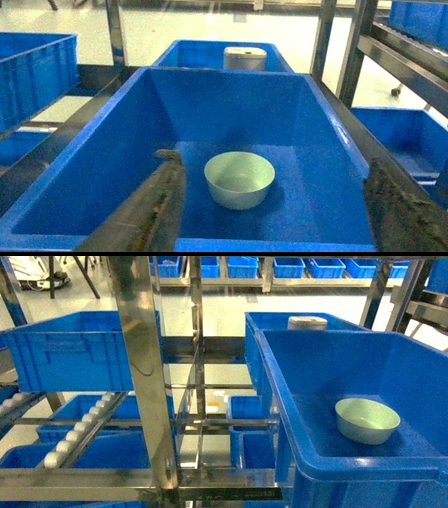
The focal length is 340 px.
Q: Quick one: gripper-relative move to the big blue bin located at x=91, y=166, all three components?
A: left by 19.9 centimetres, then down by 22.3 centimetres, then forward by 23.4 centimetres
